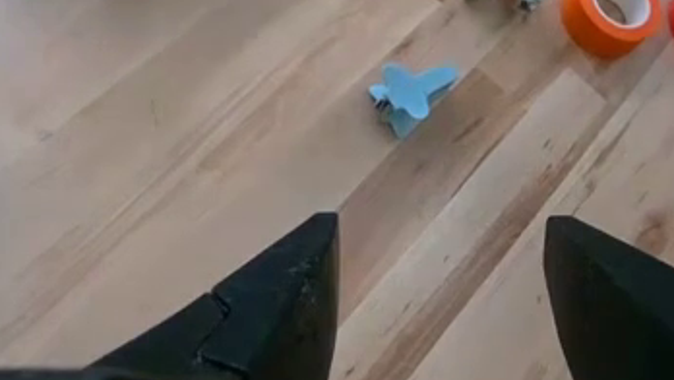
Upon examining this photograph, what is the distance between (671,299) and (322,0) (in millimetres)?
345

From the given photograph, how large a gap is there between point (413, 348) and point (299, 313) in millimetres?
274

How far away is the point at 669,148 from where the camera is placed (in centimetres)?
40.1

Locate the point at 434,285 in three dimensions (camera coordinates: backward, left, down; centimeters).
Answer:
(-34.9, -5.5, 5.3)

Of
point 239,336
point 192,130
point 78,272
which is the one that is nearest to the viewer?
point 239,336

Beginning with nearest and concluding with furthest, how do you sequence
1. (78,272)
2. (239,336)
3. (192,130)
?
(239,336), (78,272), (192,130)

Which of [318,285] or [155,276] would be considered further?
[155,276]

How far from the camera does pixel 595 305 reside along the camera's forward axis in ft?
0.277

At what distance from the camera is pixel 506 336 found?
1.141 feet

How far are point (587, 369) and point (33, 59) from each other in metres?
0.342

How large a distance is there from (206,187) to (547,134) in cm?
21.0

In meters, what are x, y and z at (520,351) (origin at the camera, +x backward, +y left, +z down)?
(-0.347, -0.102, 0.089)

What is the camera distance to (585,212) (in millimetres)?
377

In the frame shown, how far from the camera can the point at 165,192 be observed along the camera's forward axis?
34.0 cm

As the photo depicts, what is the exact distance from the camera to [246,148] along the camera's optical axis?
354mm

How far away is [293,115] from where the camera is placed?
1.193 ft

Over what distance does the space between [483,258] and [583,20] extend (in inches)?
6.89

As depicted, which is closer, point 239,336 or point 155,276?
point 239,336

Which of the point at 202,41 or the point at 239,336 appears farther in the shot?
the point at 202,41

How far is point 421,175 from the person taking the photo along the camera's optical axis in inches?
14.42

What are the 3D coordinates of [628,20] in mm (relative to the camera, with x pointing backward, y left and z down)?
(-407, -200, -116)

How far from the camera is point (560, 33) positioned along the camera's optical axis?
1.351 feet

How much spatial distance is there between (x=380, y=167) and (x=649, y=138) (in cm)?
18.7
